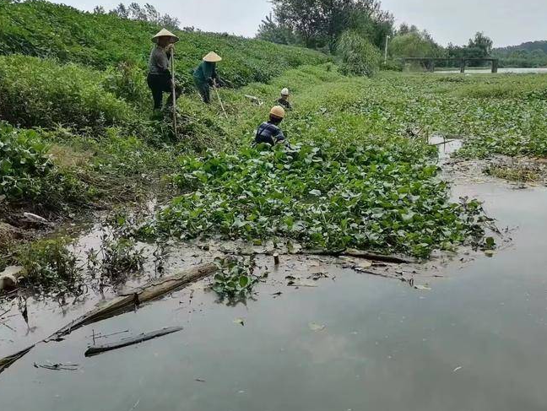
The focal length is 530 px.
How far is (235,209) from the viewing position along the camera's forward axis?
5.97m

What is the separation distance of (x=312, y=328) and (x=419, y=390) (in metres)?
0.93

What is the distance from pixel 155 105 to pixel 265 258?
605cm

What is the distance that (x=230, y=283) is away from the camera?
177 inches

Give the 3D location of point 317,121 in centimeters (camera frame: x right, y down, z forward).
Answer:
(94, -178, 1133)

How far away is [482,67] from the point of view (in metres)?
44.6

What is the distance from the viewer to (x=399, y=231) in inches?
210

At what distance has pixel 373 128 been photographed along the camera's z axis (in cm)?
1050

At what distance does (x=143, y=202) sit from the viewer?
22.0ft

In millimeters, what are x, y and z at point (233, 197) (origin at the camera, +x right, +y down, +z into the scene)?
(-485, -103, 6393)

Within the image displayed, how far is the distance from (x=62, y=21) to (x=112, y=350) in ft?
44.4

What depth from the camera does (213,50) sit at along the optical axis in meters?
21.2

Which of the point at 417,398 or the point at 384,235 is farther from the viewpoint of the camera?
the point at 384,235

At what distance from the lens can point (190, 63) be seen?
16819 millimetres

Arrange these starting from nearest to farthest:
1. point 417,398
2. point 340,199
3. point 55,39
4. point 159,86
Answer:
point 417,398
point 340,199
point 159,86
point 55,39

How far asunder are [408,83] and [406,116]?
13537 millimetres

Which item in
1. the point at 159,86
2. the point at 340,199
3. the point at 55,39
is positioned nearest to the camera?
the point at 340,199

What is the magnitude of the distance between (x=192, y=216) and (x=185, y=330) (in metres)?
1.90

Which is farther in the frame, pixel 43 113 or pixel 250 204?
pixel 43 113

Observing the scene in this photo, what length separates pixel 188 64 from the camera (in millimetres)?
16617

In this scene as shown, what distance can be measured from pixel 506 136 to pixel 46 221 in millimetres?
8568

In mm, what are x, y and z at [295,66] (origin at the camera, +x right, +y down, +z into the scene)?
(1202, -7812, 29662)
